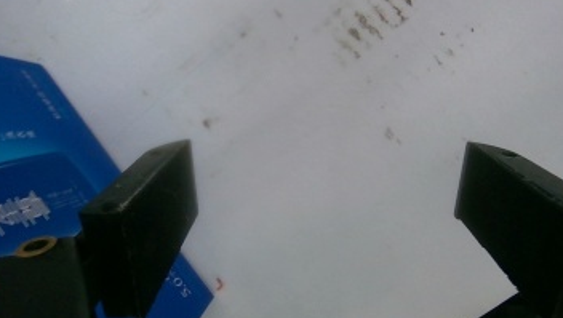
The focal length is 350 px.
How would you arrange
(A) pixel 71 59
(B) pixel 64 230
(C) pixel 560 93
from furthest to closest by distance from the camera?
1. (A) pixel 71 59
2. (C) pixel 560 93
3. (B) pixel 64 230

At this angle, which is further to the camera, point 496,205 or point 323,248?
point 323,248

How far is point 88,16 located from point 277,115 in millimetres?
176

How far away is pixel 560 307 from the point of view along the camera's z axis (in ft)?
0.222

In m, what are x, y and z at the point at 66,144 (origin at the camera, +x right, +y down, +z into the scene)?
(-0.157, -0.011, 0.258)

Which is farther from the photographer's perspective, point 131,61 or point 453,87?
point 131,61

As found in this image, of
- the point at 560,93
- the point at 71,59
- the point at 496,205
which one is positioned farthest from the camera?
the point at 71,59

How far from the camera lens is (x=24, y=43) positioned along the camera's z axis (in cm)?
29.5

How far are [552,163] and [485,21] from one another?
4.64 inches

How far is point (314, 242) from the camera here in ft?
0.933

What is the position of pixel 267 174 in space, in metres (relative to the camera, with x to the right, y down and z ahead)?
(-0.011, 0.013, 0.282)

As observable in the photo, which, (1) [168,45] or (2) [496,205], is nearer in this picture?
(2) [496,205]

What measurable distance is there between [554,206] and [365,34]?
21.8cm

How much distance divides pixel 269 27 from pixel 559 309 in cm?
24.7

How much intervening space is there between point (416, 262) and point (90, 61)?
12.33 inches

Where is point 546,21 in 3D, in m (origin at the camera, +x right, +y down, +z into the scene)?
(0.192, -0.100, 0.240)

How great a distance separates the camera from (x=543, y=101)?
24.7cm

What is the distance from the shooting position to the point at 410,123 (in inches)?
10.32

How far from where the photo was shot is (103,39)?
286 millimetres

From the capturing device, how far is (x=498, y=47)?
247 mm

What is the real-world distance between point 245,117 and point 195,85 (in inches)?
1.88

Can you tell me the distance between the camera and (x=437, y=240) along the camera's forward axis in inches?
10.66

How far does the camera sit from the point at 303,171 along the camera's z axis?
27.8 centimetres
